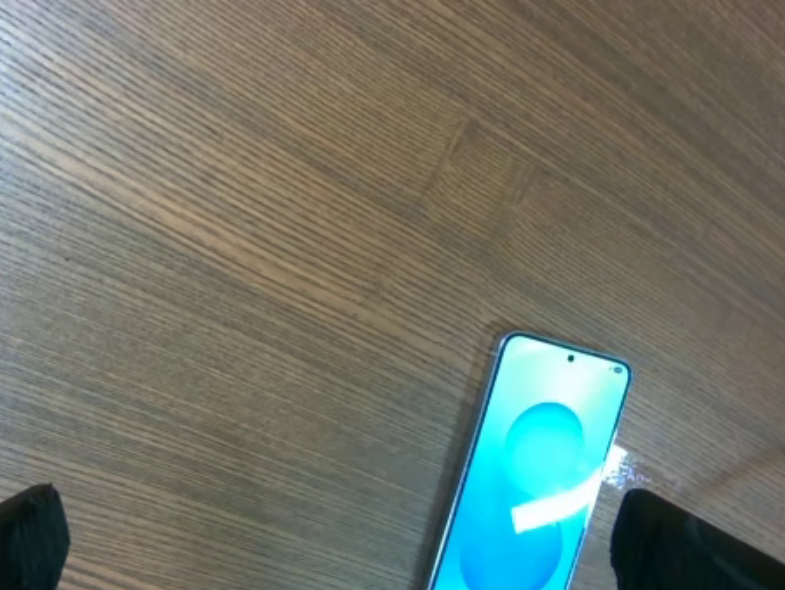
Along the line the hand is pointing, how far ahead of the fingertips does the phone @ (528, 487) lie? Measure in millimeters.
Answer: Roughly 122 mm.
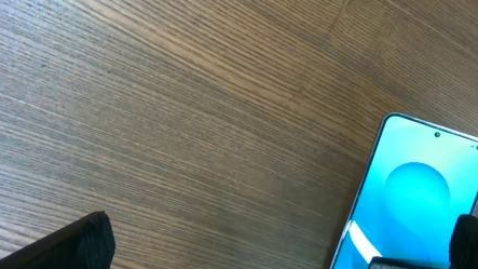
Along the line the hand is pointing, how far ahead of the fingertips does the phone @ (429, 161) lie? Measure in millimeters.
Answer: Roughly 135 mm.
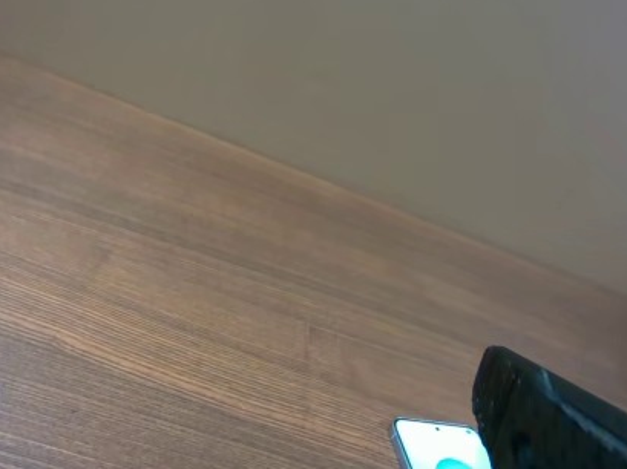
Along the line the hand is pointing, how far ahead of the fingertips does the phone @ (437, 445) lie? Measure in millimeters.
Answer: Roughly 147 mm.
